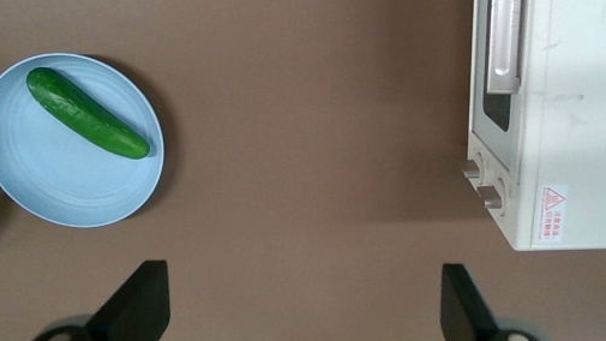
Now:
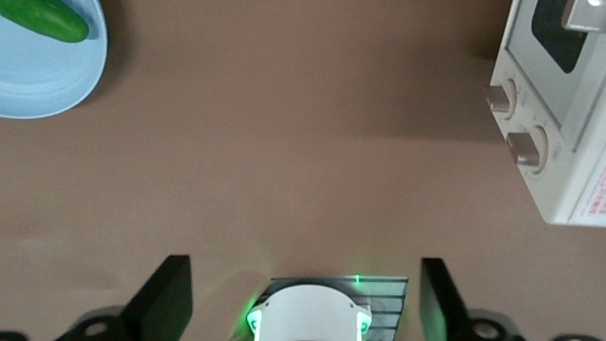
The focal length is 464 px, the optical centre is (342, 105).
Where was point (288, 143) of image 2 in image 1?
[308, 235]
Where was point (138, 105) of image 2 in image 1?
[183, 210]
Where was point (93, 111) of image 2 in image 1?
[146, 219]
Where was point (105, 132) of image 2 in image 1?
[154, 238]
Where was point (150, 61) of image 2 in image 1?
[195, 172]
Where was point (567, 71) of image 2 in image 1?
[505, 130]
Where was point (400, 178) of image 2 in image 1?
[409, 261]
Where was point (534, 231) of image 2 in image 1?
[544, 307]
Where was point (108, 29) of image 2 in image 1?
[165, 147]
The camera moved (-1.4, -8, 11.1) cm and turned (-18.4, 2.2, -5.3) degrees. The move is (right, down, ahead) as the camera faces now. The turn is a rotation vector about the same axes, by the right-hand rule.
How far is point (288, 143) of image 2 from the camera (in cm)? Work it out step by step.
Match in image 1: (308, 235)
Lens distortion: small
Without the rotation = (308, 235) rotated by (18.4, -2.2, 5.3) degrees = (287, 79)
Parallax in y = 79 - 143 = -64 px
Pixels from centre = 79 - 105 = -26 px
Depth = (focal length · move down - pixels from centre · move ahead) / parallax = (464 · (-8) - (-26) · 11.1) / (-64) = (-3712 - (-288.6)) / (-64) = -3423.4 / (-64) = 53.5 cm
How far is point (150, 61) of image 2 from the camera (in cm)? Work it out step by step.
Match in image 1: (195, 172)
Lens distortion: small
Without the rotation = (195, 172) rotated by (18.4, -2.2, 5.3) degrees = (175, 7)
Parallax in y = 7 - 61 = -54 px
Pixels from centre = 7 - 105 = -98 px
Depth = (focal length · move down - pixels from centre · move ahead) / parallax = (464 · (-8) - (-98) · 11.1) / (-54) = (-3712 - (-1087.8)) / (-54) = -2624.2 / (-54) = 48.6 cm
